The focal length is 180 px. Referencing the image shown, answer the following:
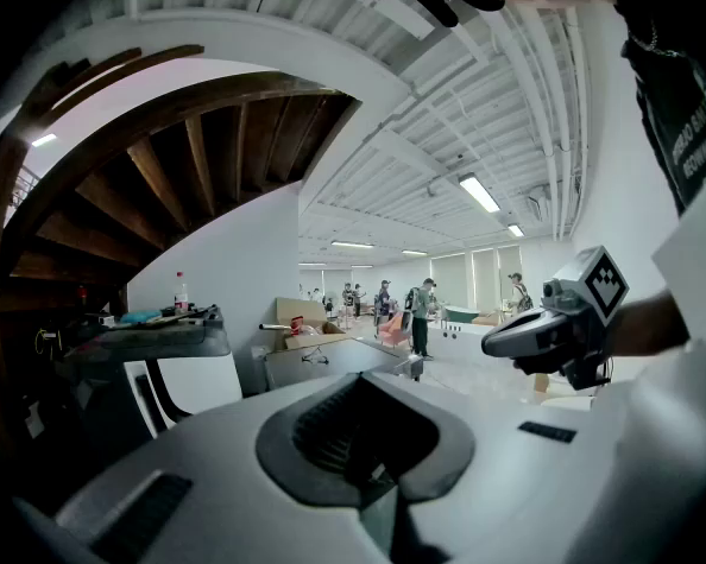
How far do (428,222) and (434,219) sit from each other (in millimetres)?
246

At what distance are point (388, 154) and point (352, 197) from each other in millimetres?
1060

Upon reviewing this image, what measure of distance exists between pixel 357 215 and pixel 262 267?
216.9 cm

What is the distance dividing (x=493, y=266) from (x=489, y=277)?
38.9 cm

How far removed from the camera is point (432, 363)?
2.995 meters

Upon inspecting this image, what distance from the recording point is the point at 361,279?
575.3cm

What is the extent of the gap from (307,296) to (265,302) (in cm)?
325.3

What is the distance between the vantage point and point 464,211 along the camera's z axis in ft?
10.415

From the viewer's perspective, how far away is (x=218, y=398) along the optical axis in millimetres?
477

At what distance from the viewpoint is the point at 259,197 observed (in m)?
1.726

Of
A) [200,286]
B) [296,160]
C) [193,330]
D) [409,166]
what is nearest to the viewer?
[193,330]

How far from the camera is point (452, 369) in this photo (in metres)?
2.627

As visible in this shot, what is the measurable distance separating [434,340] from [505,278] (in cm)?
373.3

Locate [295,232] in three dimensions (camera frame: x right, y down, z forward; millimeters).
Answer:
(-683, -595, 2034)

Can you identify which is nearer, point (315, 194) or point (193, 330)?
point (193, 330)

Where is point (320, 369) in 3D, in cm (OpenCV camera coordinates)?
(-14.4, 38.6, 72.8)

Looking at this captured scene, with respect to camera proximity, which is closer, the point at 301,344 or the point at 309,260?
the point at 301,344

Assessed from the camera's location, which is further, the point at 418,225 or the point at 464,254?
the point at 464,254

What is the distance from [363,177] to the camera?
216.6cm

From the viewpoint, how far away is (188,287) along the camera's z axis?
133.5 centimetres

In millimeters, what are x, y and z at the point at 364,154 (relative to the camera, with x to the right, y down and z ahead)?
(120, -1396, 1729)

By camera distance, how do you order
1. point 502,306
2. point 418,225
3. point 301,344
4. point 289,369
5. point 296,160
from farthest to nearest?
point 502,306, point 418,225, point 296,160, point 301,344, point 289,369

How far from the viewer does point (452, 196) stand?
2614 millimetres
